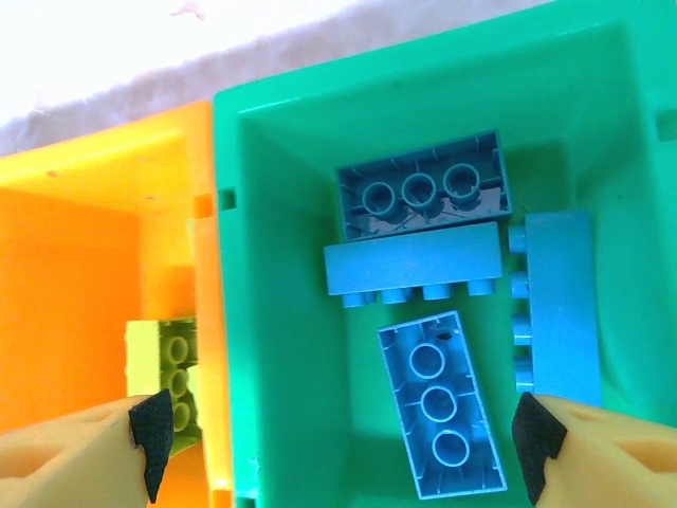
Q: In which direction and by how much should the end effector translate sideways to align with the green container located at (275, 316) in inches? Reply in plain English.
A: For the green container located at (275, 316): 0.8 inches to the left.
Q: In this picture, how far from the camera is the green container located at (275, 316) in inches? Reply in plain English.
A: The green container located at (275, 316) sits about 5.2 inches away.
